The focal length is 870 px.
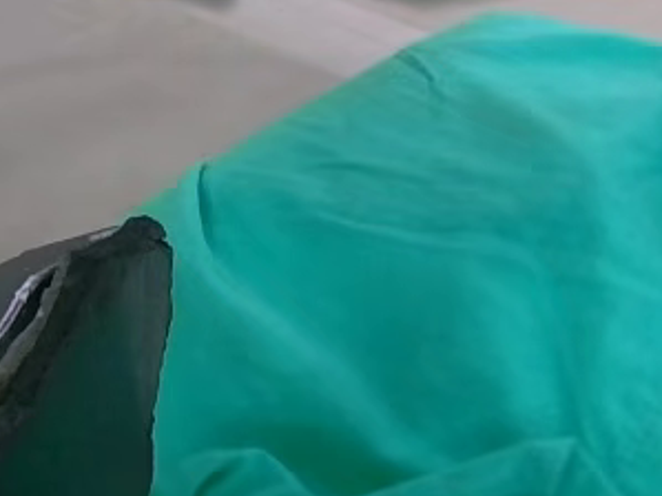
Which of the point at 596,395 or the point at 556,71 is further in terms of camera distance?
the point at 556,71

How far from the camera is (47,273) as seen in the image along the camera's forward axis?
81mm

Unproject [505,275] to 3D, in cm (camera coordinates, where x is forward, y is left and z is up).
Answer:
(23.7, -4.8, -0.7)

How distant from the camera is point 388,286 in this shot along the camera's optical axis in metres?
0.234

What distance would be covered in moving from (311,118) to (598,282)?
0.109 metres

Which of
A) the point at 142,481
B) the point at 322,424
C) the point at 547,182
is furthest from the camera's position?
the point at 547,182

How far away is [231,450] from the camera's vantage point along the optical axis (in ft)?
0.639

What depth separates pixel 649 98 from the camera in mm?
291

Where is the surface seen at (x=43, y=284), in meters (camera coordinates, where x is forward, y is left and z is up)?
(0.079, 0.025, -0.003)

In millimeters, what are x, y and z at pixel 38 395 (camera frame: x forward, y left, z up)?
(68, 22, -11)

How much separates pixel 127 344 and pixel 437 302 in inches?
5.95

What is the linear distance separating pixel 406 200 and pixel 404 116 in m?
0.043

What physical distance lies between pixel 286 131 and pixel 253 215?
0.142ft

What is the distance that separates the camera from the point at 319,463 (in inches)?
7.75

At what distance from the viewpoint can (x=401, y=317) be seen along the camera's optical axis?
0.743 ft

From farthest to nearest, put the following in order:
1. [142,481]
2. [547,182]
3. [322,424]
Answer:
1. [547,182]
2. [322,424]
3. [142,481]

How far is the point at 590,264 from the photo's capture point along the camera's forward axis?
9.47 inches

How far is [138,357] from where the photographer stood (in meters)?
0.090

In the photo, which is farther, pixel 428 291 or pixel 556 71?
pixel 556 71

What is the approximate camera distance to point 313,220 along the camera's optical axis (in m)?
0.251

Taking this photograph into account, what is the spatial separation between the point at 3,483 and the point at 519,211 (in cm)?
20.8

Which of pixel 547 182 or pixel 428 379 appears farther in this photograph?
pixel 547 182

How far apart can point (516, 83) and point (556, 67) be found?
0.076 ft
